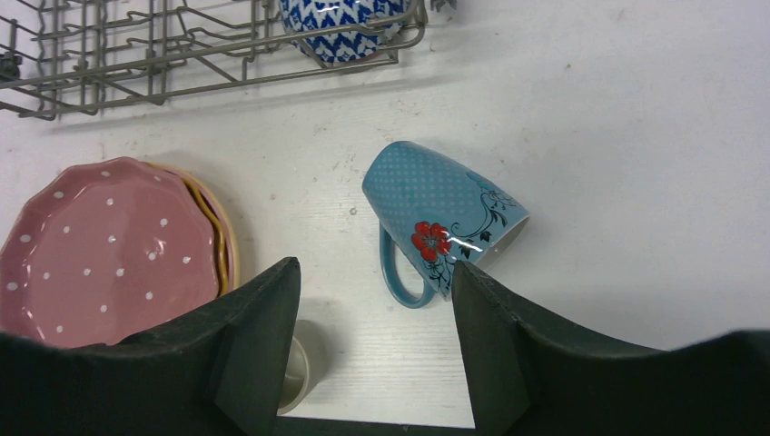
Holding the gripper still, which way must the blue mug at pixel (448, 215) be shifted, left or right as the camera sees it, to end up at the gripper? -> left
After mirroring the image left-to-right, is the rack at pixel (159, 40) on the left or right side? -> right
